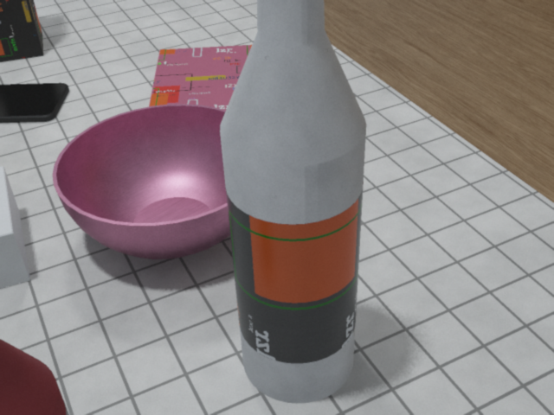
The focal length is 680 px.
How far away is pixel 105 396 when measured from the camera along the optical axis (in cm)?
44.7

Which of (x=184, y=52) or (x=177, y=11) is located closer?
(x=184, y=52)

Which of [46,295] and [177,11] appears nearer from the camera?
[46,295]

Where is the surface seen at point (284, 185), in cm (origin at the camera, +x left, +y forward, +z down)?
(-0.4, 33.0, -1.1)

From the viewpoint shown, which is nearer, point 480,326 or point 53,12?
point 480,326

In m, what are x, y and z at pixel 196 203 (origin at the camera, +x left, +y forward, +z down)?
(0.072, 0.601, -0.003)

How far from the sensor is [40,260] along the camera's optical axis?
554 mm

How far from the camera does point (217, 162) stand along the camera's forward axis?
613 millimetres

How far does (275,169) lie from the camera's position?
32.5 cm

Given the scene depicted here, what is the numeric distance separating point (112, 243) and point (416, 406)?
9.54 inches

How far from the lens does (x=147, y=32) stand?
0.909 meters

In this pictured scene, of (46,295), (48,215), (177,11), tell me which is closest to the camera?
(46,295)

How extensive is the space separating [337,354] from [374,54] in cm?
199.2

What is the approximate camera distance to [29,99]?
2.474 feet

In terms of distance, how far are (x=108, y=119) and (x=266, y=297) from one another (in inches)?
11.11

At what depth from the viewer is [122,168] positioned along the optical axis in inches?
23.91

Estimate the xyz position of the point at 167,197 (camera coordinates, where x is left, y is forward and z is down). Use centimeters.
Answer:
(9.8, 60.9, -0.9)

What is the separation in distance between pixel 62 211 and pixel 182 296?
0.162 metres

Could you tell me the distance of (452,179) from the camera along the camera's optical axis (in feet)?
2.047

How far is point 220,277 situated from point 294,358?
139 millimetres

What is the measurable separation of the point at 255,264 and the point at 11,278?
0.824ft

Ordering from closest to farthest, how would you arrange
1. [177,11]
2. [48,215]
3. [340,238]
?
[340,238], [48,215], [177,11]

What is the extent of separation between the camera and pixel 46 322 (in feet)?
1.642
